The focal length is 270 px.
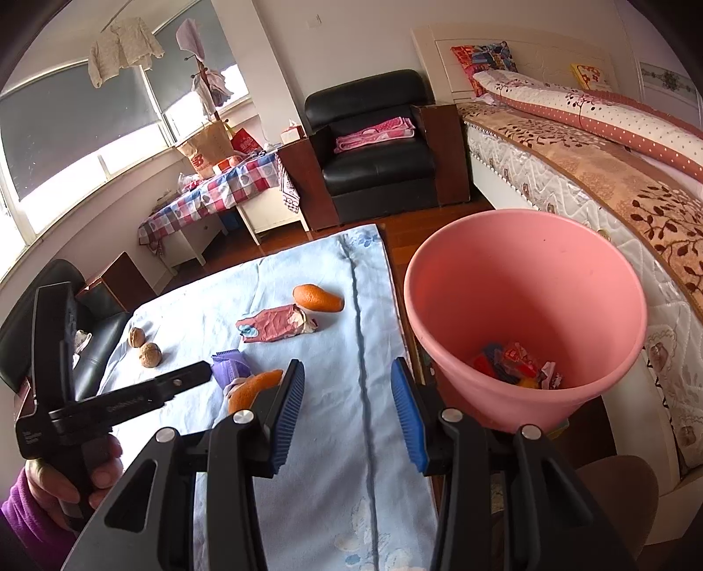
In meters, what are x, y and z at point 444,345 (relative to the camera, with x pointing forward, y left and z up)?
(0.308, -0.113, -0.056)

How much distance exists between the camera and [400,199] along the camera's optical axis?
1317 millimetres

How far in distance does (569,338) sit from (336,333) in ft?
0.953

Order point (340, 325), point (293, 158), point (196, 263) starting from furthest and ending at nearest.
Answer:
point (196, 263) → point (293, 158) → point (340, 325)

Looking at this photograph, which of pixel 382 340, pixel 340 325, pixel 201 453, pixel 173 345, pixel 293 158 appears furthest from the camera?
pixel 293 158

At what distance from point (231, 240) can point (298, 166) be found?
99.7 cm

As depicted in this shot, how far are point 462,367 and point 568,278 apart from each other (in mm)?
216

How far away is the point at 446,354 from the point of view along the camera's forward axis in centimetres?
16.1

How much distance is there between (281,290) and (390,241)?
982mm

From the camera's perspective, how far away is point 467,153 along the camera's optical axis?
3.776 feet

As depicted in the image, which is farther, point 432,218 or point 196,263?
point 196,263

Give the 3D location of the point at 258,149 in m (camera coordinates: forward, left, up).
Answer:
(1.729, 0.688, 1.123)

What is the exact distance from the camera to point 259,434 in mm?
74

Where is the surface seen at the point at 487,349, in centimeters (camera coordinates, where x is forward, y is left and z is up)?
(35.5, -20.1, -7.5)

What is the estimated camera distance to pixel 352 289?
11.09 inches

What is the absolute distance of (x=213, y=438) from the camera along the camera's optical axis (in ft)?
0.212

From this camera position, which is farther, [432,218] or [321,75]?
[321,75]

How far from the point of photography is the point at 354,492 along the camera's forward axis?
14.2 cm

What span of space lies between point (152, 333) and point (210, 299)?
142 millimetres

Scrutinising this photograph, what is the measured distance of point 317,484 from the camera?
154 mm

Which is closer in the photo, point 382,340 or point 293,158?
point 382,340

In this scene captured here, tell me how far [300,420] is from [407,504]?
108 millimetres

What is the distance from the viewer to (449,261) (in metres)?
0.272
